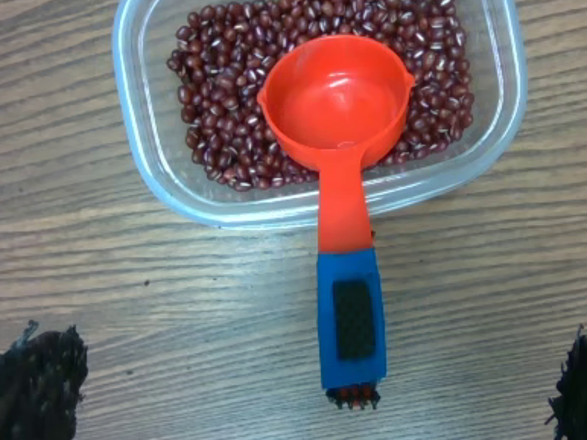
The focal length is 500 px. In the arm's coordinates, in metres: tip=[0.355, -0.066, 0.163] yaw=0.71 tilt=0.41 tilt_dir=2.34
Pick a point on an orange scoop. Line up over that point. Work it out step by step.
Orange scoop: pixel (335, 95)
Where the gripper would land: (335, 273)
Offset right in the picture ≈ -0.002 m
Offset up in the picture ≈ 0.073 m
Picture right, in the arm's axes = (cos(yaw), sin(yaw)) = (cos(0.71), sin(0.71)) = (0.758, 0.652)
Picture up, in the arm's axes = (-sin(yaw), cos(yaw)) = (-0.652, 0.758)
Move = offset right × picture right + offset up × picture up = -0.002 × (0.758, 0.652) + 0.073 × (-0.652, 0.758) = (-0.049, 0.054) m
Goal = tip + move = (0.355, -0.066) + (-0.049, 0.054) = (0.306, -0.012) m
Distance to move = √((-0.049)² + 0.054²) = 0.073 m
Lined up before the move (within 0.02 m)? 0.073 ≥ 0.02, so no
